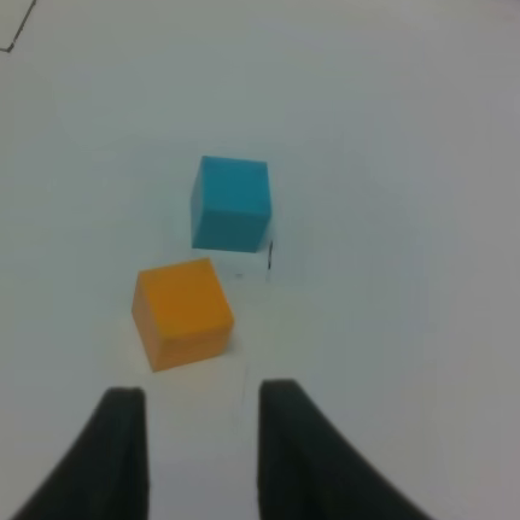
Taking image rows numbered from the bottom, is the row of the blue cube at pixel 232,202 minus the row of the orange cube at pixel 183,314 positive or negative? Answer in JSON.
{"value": "positive"}

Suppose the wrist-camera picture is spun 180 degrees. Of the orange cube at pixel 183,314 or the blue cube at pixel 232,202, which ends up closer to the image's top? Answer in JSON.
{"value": "the orange cube"}

